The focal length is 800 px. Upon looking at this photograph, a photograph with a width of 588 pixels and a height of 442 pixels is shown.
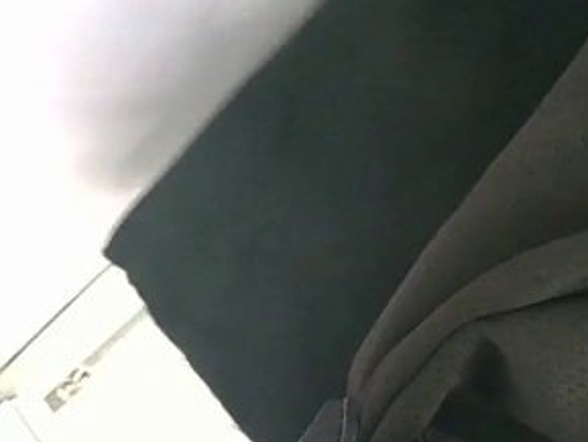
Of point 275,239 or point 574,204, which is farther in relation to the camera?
point 275,239

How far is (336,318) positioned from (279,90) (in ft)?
0.213

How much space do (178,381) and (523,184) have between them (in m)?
0.189

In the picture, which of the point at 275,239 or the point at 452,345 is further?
the point at 275,239

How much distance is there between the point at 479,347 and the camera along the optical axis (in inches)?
4.73

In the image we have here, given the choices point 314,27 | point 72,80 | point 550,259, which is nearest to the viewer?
point 550,259

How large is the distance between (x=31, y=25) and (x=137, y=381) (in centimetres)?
16.1

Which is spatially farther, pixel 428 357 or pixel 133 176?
pixel 133 176

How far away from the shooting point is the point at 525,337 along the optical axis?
11.7cm

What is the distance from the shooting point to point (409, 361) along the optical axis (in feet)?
0.398

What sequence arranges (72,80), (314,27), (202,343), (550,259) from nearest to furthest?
(550,259) → (72,80) → (314,27) → (202,343)

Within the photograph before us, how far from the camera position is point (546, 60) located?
0.630ft

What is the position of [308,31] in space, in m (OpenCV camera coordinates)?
(0.004, -0.050, 0.222)

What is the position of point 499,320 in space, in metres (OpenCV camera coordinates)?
(0.032, 0.015, 0.119)

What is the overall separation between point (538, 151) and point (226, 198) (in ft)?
0.388

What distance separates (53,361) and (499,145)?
213 mm

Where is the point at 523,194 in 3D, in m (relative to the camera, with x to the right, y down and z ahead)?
(0.039, -0.005, 0.134)

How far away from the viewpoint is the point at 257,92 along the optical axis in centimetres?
23.0

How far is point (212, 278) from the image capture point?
0.805ft

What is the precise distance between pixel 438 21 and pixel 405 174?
0.127ft

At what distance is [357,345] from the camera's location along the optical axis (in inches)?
8.87

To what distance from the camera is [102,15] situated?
187mm

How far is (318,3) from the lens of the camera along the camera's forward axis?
22.1 cm
